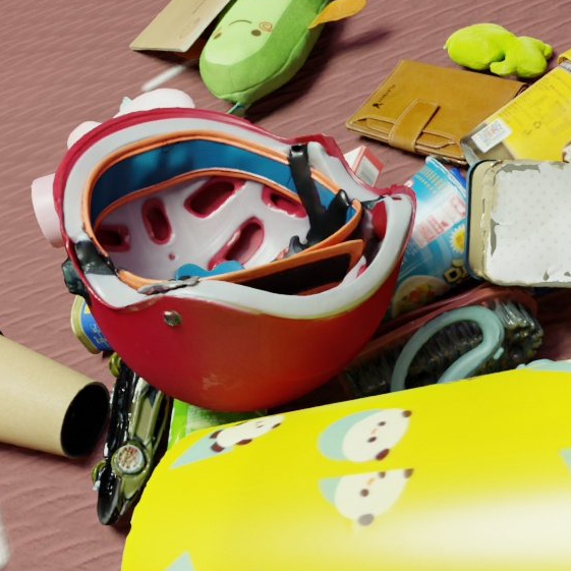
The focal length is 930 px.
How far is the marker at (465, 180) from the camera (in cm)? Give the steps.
Edge pixels: (453, 165), (541, 295)
Real size parallel to the image plane ≈ 12.3 cm
Size in pixels = √((541 − 453)² + (295 − 165)²) = 157 px
Distance = focal length × real size ÷ size in pixels = 930 × 12.3 ÷ 157 = 72.9 cm
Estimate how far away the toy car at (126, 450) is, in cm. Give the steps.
Edge pixels: (131, 369), (106, 526)
Real size parallel to the image plane ≈ 11.7 cm
Size in pixels = √((131 − 106)² + (526 − 369)²) = 159 px
Distance = focal length × real size ÷ size in pixels = 930 × 11.7 ÷ 159 = 68.4 cm
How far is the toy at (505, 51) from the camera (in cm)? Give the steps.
Edge pixels: (448, 38), (548, 62)
Real size parallel to the image plane ≈ 9.4 cm
Size in pixels = √((548 − 448)² + (62 − 38)²) = 103 px
Distance = focal length × real size ÷ size in pixels = 930 × 9.4 ÷ 103 = 84.9 cm
